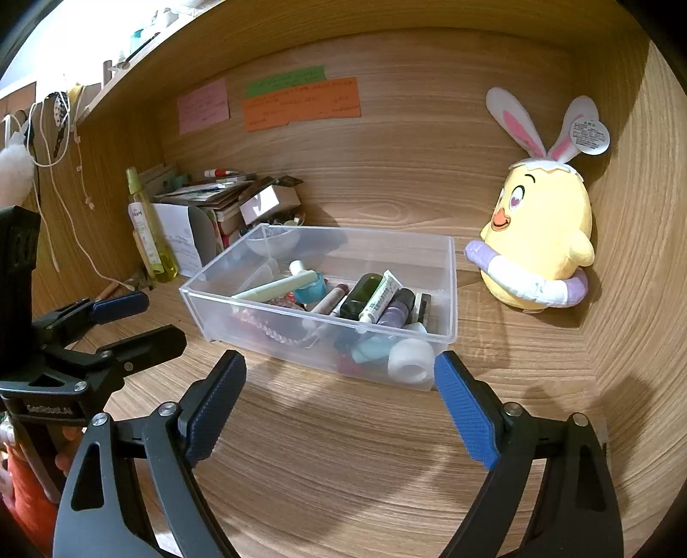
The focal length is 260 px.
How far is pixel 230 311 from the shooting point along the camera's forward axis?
0.231m

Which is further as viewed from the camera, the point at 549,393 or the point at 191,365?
the point at 191,365

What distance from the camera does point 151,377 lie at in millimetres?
237

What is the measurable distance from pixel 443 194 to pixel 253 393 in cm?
35.8

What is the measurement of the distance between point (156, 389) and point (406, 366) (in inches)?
10.26

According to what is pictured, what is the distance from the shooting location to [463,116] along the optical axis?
0.277 metres

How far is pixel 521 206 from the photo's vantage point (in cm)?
21.5

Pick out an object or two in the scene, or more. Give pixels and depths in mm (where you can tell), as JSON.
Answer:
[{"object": "white roll", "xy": [410, 359], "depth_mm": 189}, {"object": "pale green stick", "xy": [275, 289], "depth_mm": 265}, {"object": "clear plastic bin", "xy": [223, 318]}]

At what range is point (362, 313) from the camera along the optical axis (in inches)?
9.02

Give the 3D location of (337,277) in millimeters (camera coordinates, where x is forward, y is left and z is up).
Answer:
(365, 1, 11)

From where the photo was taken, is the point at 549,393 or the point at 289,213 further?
the point at 289,213

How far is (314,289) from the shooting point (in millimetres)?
296

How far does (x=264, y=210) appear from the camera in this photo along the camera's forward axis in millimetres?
384

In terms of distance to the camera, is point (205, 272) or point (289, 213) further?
point (289, 213)

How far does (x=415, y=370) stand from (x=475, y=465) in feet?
0.312

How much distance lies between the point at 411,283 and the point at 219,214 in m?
0.306

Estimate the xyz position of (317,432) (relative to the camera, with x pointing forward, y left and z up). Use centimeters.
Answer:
(18.9, 1.7, -11.9)

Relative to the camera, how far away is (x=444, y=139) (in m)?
0.308
